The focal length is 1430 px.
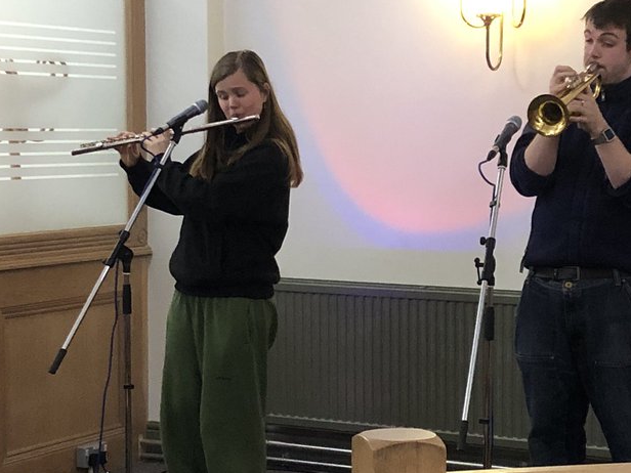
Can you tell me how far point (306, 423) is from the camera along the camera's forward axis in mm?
5474

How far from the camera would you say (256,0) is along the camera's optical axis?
220 inches

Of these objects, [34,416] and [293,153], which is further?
[34,416]

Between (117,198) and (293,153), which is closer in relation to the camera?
(293,153)

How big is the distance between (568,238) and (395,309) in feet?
6.26

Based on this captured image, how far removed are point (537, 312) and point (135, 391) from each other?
8.65 feet

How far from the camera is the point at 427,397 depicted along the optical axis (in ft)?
17.2

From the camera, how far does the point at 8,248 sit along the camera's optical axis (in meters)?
5.12

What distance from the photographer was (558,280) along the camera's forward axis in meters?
3.45

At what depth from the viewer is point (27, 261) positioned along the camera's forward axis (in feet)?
17.0

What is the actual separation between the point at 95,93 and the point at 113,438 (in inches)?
52.4

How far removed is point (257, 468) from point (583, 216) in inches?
49.6

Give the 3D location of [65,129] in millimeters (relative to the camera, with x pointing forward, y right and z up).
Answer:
(5367, -924, 393)

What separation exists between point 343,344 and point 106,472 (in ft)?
3.31

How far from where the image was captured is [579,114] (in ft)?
10.5

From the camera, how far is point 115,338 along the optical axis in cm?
564

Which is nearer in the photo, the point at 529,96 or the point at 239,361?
the point at 239,361

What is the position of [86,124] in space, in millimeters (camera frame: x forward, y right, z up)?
(5455, -859, 419)

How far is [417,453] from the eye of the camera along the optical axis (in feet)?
4.19

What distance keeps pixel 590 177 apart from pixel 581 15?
1.65m

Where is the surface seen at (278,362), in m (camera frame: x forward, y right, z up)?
(5.54, -0.15, -0.49)
